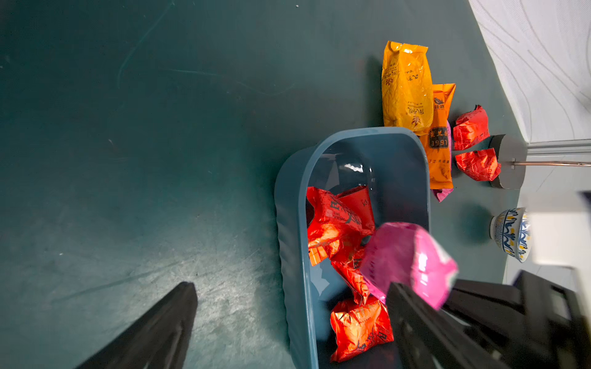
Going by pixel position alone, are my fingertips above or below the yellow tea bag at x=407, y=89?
Below
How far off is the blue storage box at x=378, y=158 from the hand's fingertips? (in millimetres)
187mm
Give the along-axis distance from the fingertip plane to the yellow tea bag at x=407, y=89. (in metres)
0.199m
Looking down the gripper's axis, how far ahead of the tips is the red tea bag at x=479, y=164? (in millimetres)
265mm
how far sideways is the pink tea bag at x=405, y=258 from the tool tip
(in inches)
2.8in to the right
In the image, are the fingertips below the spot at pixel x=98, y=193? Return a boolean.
True
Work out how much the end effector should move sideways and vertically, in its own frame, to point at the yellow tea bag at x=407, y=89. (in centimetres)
13.4cm to the right, 6.8cm up
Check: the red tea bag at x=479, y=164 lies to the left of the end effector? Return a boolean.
False
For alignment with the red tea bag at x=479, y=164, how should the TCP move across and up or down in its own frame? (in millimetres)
320mm to the right, 50mm down
